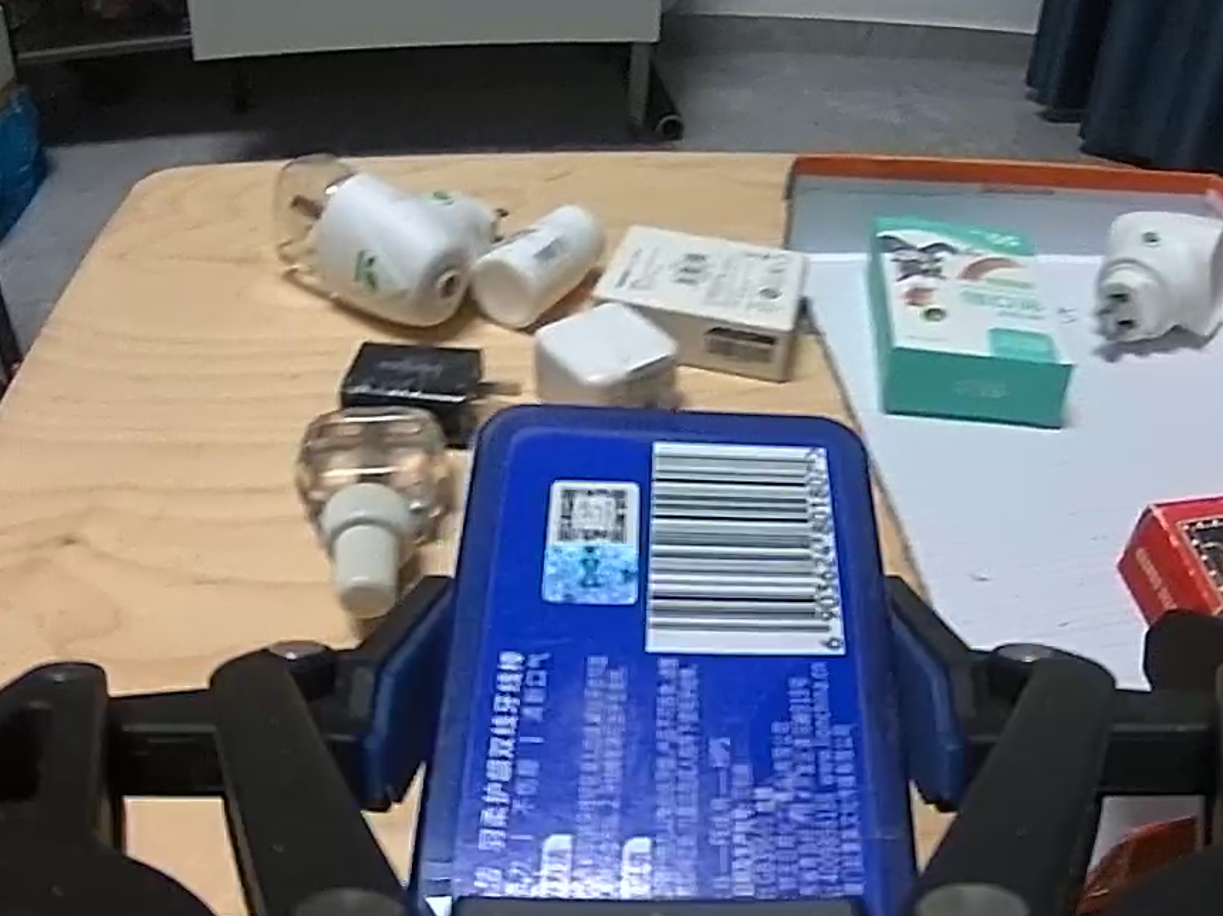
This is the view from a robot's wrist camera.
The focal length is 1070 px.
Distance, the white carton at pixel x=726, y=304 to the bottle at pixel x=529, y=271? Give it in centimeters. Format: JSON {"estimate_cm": 7.6}
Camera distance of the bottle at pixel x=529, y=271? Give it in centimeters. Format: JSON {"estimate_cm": 40.2}
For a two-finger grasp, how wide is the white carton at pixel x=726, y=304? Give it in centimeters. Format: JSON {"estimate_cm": 7.6}
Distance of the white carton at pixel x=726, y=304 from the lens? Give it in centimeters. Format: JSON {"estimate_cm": 39.8}
